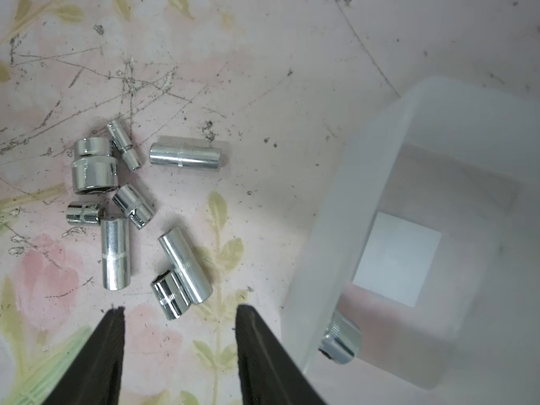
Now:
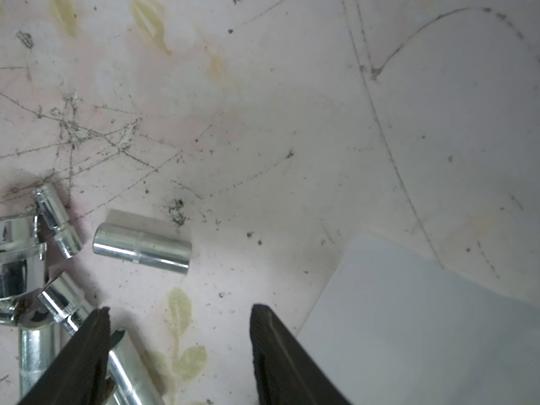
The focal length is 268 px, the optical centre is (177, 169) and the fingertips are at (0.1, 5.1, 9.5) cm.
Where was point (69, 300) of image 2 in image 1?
[134, 199]
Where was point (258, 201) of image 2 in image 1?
[269, 113]
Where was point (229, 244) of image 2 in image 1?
[251, 150]
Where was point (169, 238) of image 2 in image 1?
[203, 147]
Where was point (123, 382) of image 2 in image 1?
[174, 261]
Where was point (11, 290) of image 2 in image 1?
[96, 183]
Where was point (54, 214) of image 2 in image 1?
[121, 139]
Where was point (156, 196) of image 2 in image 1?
[192, 121]
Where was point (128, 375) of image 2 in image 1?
[178, 255]
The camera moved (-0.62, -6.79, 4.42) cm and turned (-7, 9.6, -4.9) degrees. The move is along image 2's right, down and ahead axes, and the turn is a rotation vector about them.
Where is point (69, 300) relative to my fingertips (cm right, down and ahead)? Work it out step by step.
In image 1: (134, 199)
Lens distortion: small
With the camera's turn undone = (134, 199) rotated by (7, -9.6, 4.9) degrees = (85, 161)
Shift in y = 161 - 300 = -139 px
Pixels from centre = 161 - 169 = -8 px
Depth = (focal length · move down - pixels from centre · move ahead) / shift = (268 · (-6.79) - (-8) · 4.42) / (-139) = (-1819.72 - (-35.36)) / (-139) = -1784.36 / (-139) = 12.8 cm
Right of the camera ≈ -5.2 cm
Down from the camera ≈ 5.8 cm
Offset = (right, down, depth) - fingertips = (-5.2, 5.8, 12.8) - (0.1, 5.1, 9.5) = (-5.3, 0.7, 3.3) cm
Between the fingers? no
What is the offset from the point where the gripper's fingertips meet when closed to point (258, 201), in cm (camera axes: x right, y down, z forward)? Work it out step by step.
In image 1: (269, 113)
Lens distortion: small
With the camera's turn undone = (269, 113) rotated by (7, -9.6, 4.9) degrees = (229, 87)
Shift in y = 87 - 201 = -114 px
Pixels from centre = 87 - 169 = -82 px
Depth = (focal length · move down - pixels from centre · move ahead) / shift = (268 · (-6.79) - (-82) · 4.42) / (-114) = (-1819.72 - (-362.44)) / (-114) = -1457.28 / (-114) = 12.8 cm
Right of the camera = (x - centre x) · depth / focal length = (258 - 177) · 12.8 / 268 = 3.9 cm
Down from the camera = (y - centre y) · depth / focal length = (201 - 169) · 12.8 / 268 = 1.5 cm
Offset = (right, down, depth) - fingertips = (3.9, 1.5, 12.8) - (0.1, 5.1, 9.5) = (3.8, -3.6, 3.3) cm
Between the fingers? no
